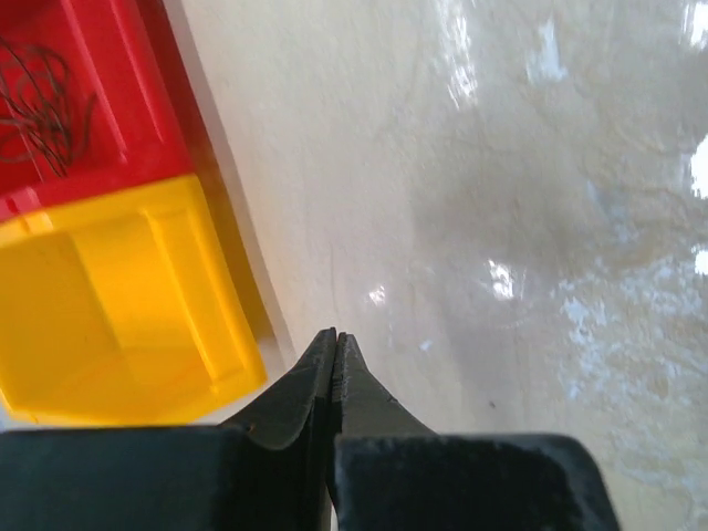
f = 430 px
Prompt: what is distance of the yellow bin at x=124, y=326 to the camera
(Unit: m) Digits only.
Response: 0.321

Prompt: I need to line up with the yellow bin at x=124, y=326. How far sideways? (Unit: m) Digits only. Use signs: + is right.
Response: -0.169

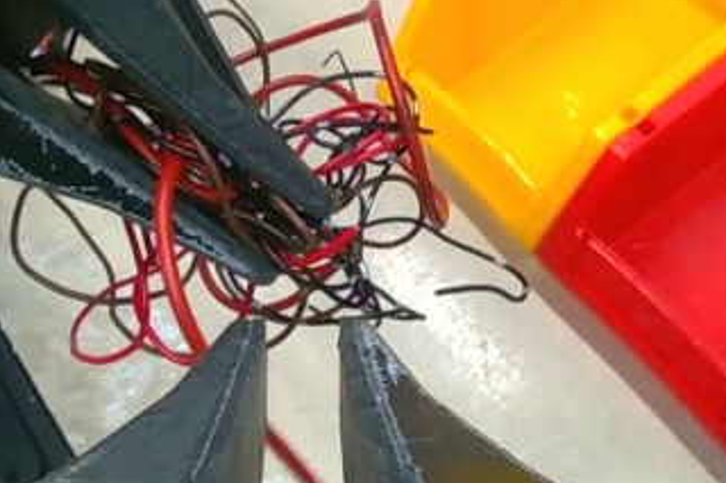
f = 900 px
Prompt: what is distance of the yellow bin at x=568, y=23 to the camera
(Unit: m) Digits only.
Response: 0.480

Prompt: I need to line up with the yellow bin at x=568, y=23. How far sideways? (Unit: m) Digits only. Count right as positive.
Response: 0.142

